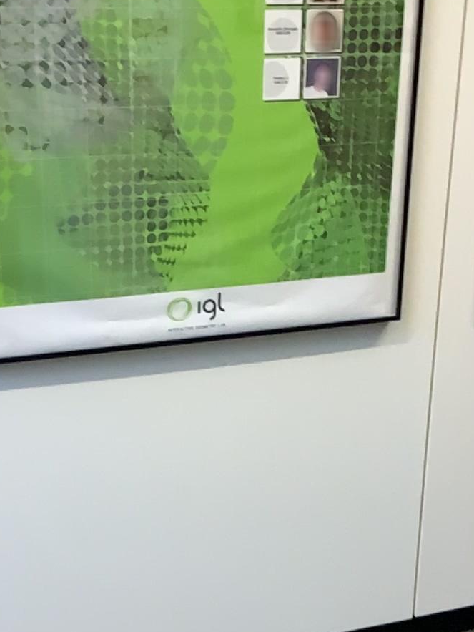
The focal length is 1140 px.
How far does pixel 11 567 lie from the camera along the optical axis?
227 centimetres

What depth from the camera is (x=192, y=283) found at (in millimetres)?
2221

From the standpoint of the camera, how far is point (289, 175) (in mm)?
2235

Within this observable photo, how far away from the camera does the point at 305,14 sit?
2.15m

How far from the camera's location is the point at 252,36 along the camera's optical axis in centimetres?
213

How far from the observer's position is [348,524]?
255 centimetres

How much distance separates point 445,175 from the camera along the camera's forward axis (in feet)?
7.83

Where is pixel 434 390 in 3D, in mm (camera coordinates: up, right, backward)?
(-165, 437, -2536)

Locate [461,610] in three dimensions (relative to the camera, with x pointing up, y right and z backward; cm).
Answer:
(-72, 55, -276)

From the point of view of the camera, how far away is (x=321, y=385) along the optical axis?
2.42 meters

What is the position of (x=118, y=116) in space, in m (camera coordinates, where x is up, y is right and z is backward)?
(0.36, -0.21, -2.07)

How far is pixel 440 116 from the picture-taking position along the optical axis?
2339 millimetres
